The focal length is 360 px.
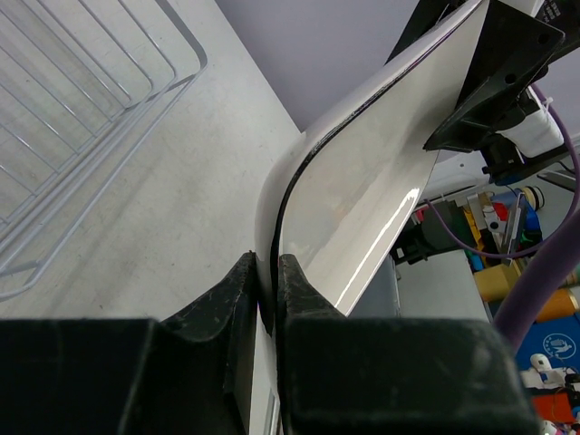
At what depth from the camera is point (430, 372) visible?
0.104 ft

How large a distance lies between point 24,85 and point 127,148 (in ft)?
0.340

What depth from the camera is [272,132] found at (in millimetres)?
743

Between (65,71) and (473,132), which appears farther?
(65,71)

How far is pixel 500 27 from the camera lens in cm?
26.9

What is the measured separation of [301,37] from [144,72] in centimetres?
47.3

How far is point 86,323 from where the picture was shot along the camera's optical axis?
3.5 centimetres

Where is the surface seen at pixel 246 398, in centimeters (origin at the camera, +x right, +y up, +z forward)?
(-0.9, -4.5, 9.0)

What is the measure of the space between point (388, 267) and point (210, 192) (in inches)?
31.59

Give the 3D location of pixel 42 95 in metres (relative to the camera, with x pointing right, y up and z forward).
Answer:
(-0.216, 0.112, 0.315)

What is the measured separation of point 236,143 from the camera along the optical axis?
0.596m

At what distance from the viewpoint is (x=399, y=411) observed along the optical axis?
0.030 meters

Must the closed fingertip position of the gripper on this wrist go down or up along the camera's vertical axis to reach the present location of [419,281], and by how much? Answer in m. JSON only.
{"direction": "down", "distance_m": 0.473}

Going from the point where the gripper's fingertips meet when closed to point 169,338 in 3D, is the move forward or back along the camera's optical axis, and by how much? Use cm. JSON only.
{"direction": "back", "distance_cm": 10.8}

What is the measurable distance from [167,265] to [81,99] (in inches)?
7.36

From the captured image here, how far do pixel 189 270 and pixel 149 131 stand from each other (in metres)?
0.169

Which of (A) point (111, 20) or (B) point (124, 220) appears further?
(A) point (111, 20)

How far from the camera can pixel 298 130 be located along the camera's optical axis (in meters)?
0.895

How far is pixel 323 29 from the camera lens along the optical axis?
786mm

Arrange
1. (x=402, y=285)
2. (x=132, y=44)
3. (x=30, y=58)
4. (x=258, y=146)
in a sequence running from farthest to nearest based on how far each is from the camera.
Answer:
1. (x=402, y=285)
2. (x=258, y=146)
3. (x=132, y=44)
4. (x=30, y=58)

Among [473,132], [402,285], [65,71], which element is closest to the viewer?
[473,132]

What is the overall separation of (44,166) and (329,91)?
71.4 cm

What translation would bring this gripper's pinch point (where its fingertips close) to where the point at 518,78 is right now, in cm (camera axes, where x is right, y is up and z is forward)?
(17.9, 12.2, 11.0)

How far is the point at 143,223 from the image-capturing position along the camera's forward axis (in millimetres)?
366

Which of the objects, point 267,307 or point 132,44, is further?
point 132,44

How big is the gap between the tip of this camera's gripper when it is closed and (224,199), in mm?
370

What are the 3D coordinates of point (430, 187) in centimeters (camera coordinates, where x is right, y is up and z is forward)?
(28.3, 6.5, 68.3)
